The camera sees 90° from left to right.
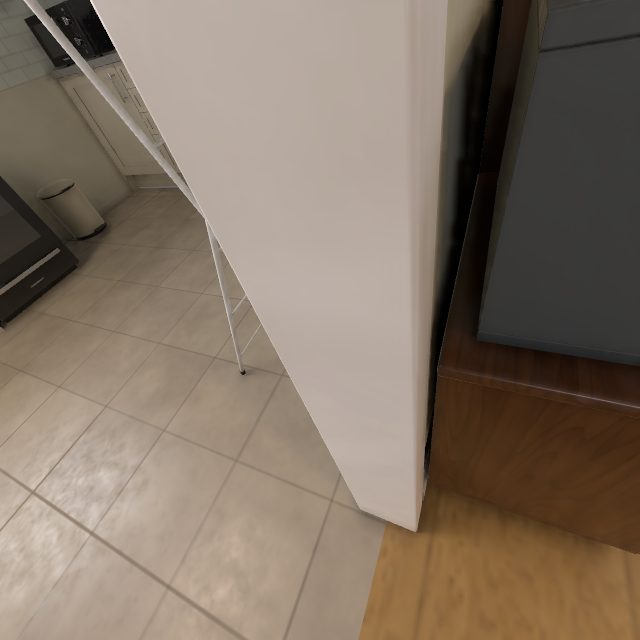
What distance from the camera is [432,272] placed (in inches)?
10.10

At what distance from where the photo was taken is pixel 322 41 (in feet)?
0.402

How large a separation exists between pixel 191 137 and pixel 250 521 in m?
0.975

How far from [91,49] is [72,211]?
1.030m

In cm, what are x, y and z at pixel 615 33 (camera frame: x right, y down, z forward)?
(17.3, -16.8, 18.7)

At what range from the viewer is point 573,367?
368 millimetres

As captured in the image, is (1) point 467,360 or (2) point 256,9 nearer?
(2) point 256,9

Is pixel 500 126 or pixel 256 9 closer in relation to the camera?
pixel 256 9

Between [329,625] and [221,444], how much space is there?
560 millimetres

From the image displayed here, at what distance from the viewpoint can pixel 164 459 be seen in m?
1.068

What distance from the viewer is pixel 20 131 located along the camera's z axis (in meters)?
2.195

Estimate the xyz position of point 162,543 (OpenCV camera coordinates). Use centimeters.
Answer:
(-44.2, 62.7, 89.7)

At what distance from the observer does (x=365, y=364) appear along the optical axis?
11.32 inches

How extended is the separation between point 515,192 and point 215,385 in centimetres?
117.2

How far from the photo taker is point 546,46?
201mm

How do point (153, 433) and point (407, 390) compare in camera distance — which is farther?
point (153, 433)

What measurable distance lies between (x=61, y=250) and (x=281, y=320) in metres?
2.386

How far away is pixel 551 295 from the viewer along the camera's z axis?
0.329 metres

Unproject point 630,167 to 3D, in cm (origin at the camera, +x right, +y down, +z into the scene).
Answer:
(22.3, -10.9, 22.9)

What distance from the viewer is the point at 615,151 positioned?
22.6cm

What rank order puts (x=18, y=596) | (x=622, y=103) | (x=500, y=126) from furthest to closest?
(x=18, y=596) → (x=500, y=126) → (x=622, y=103)

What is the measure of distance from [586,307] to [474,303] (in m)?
0.146

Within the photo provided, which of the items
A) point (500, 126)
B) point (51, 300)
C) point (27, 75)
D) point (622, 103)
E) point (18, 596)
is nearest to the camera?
point (622, 103)
